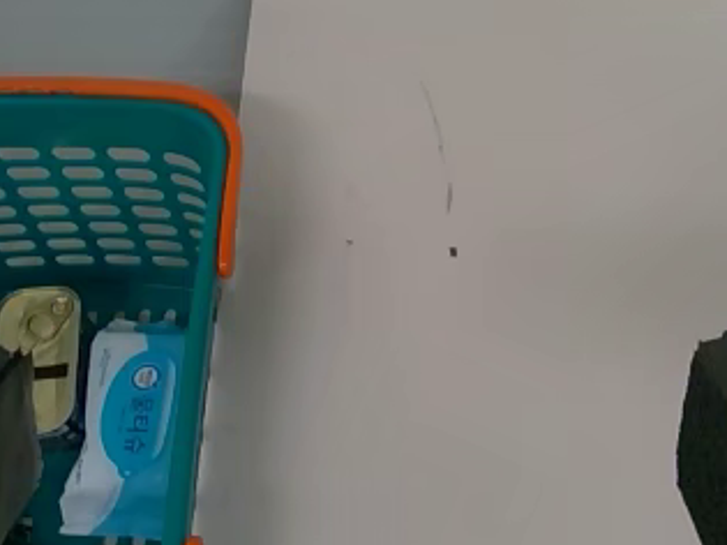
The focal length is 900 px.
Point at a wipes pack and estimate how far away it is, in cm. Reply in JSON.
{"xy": [114, 490], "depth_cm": 53.6}
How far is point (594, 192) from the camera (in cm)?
52.5
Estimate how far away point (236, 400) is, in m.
0.467
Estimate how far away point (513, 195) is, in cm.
52.4
